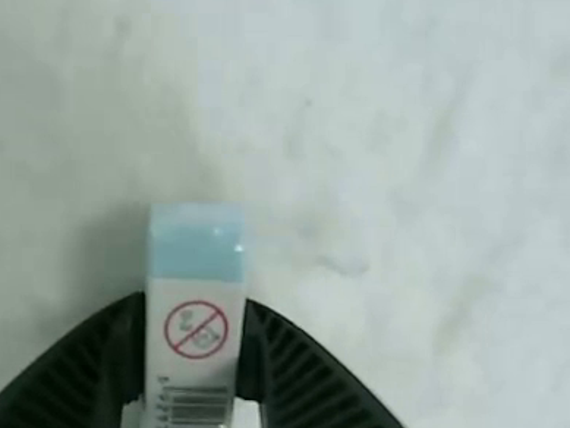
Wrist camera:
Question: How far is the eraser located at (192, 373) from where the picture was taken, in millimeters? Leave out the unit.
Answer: 118

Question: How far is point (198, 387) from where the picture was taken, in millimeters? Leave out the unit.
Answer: 119

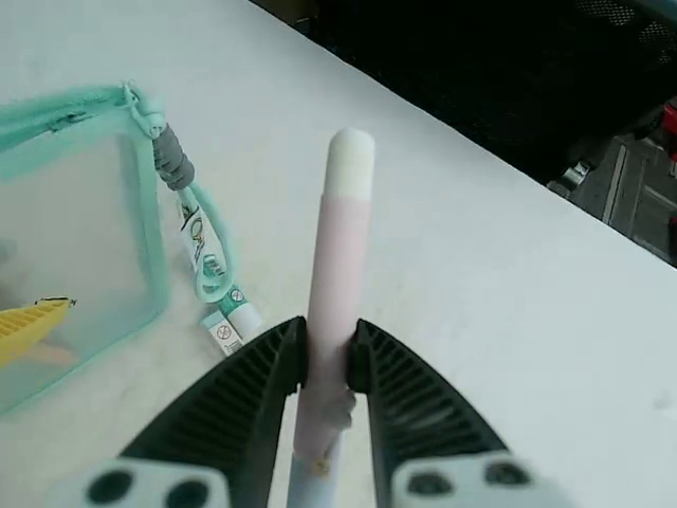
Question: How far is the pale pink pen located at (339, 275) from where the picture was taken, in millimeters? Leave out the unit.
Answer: 124

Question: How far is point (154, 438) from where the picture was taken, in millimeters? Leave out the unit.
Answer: 85

